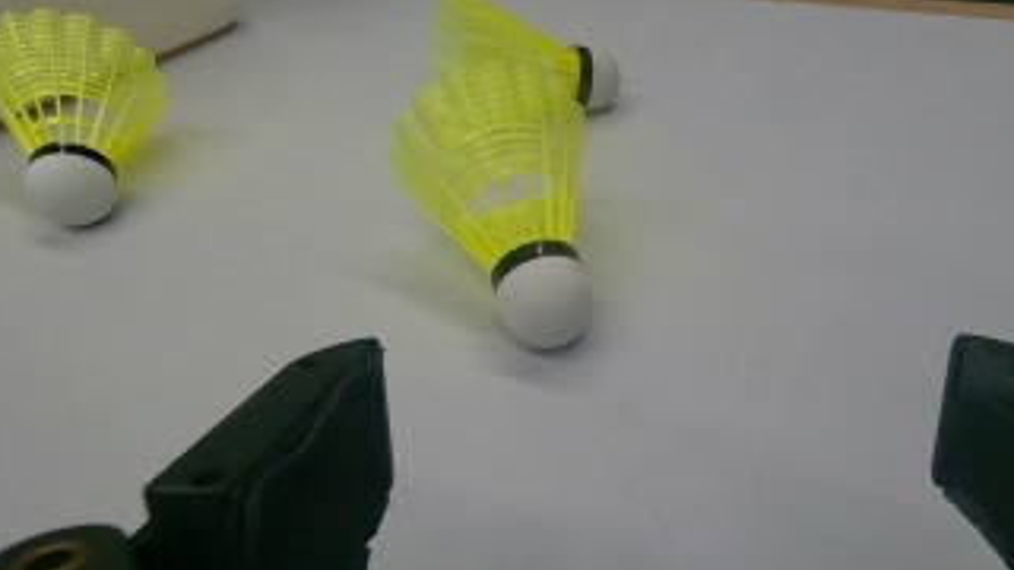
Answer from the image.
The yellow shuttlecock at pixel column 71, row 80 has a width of 0.058m.
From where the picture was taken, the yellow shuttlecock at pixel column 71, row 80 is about 0.263m away.
